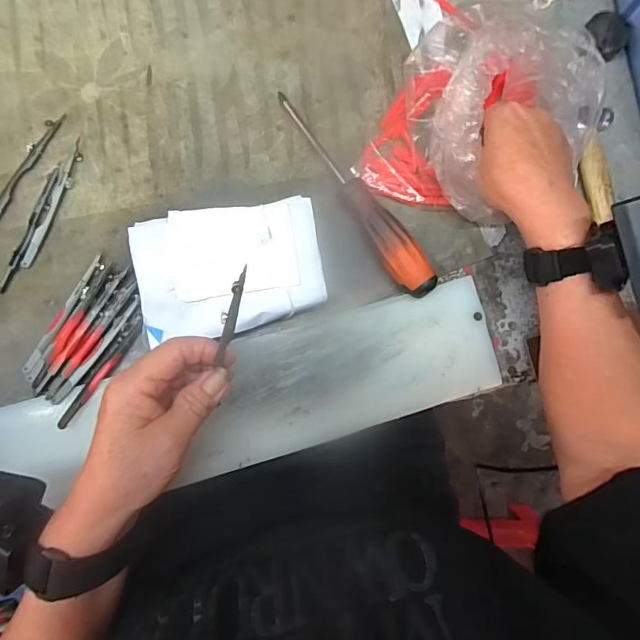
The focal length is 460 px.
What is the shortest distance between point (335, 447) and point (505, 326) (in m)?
0.175

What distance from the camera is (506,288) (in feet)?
1.299

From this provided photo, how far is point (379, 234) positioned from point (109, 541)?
0.887 feet

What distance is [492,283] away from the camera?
39.5 cm

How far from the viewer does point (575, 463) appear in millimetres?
318

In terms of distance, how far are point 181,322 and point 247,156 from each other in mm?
154

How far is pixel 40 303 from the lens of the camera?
0.357m

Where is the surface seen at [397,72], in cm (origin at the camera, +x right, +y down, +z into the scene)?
(6.8, -21.4, 40.3)

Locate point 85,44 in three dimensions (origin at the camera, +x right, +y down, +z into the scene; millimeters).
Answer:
(-192, -226, 383)

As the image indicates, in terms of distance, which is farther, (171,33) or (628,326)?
(171,33)

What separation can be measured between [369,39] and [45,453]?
0.423 metres

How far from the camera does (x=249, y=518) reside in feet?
1.064

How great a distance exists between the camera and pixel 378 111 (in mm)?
400

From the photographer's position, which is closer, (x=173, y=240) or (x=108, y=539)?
(x=108, y=539)

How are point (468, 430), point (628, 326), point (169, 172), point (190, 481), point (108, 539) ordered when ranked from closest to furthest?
point (108, 539)
point (628, 326)
point (190, 481)
point (169, 172)
point (468, 430)

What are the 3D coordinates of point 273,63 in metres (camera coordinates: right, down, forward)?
(-0.039, -0.217, 0.396)

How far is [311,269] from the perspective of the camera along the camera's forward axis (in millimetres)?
340

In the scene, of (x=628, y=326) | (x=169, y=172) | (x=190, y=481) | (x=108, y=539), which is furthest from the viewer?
(x=169, y=172)

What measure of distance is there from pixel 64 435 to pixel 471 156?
0.355 metres

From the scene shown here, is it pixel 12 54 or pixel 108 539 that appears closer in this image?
pixel 108 539

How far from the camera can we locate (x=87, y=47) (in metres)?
0.383

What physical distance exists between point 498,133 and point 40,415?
1.268 feet

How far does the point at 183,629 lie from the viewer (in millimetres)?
244
